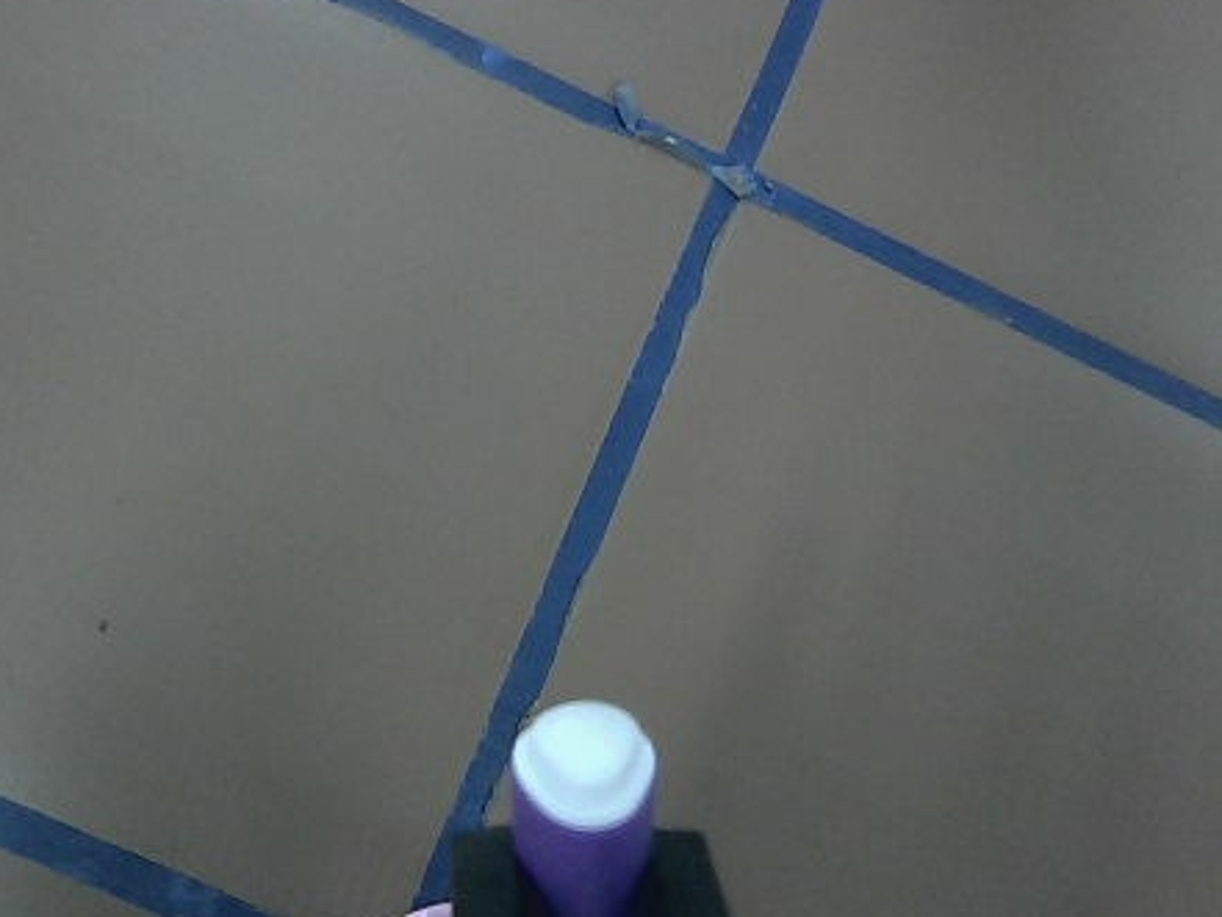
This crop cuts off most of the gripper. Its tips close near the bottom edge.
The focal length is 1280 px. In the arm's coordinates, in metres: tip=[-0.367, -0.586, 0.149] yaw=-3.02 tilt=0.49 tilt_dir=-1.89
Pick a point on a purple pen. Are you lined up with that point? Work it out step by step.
Purple pen: pixel (574, 893)
Going straight down, the gripper lands at: (578, 911)
Error right in the picture ≈ -0.003 m
Error up in the picture ≈ 0.001 m
Picture right, in the arm's axes = (cos(yaw), sin(yaw)) = (cos(-3.02), sin(-3.02)) = (-0.993, -0.121)
Picture up, in the arm's axes = (-sin(yaw), cos(yaw)) = (0.121, -0.993)
Move = error right · picture right + error up · picture up = -0.003 · (-0.993, -0.121) + 0.001 · (0.121, -0.993) = (0.003, -0.001) m
Goal = tip + move = (-0.367, -0.586) + (0.003, -0.001) = (-0.364, -0.587) m
Distance to move = √(0.003² + (-0.001)²) = 0.003 m
Lined up (within 0.02 m)? 0.003 < 0.02, so yes
